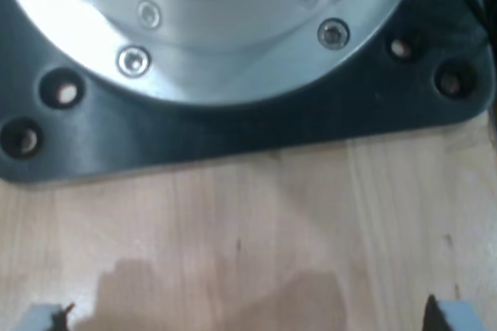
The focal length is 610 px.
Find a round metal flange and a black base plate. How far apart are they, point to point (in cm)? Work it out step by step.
Round metal flange: pixel (244, 45), depth ≈ 16.3 cm
Black base plate: pixel (117, 131), depth ≈ 17.2 cm
Difference across the image ≈ 4.2 cm
Depth difference = 17.2 - 16.3 = 0.9 cm
Distance = sqrt(difference across the image^2 + depth difference^2) = sqrt(4.2^2 + 0.9^2) = 4.3 cm
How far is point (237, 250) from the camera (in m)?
0.173
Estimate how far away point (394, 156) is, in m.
0.177
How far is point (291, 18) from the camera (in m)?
0.160
